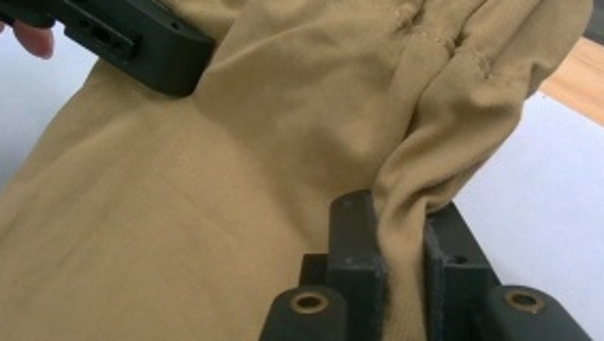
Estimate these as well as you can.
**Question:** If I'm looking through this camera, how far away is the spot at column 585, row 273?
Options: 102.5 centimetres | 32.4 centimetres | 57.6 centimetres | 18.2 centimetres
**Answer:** 18.2 centimetres

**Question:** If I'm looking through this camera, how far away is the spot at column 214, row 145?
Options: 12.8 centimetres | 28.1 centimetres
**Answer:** 12.8 centimetres

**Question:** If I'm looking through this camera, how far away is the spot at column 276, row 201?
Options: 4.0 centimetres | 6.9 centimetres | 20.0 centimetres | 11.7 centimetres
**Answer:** 11.7 centimetres

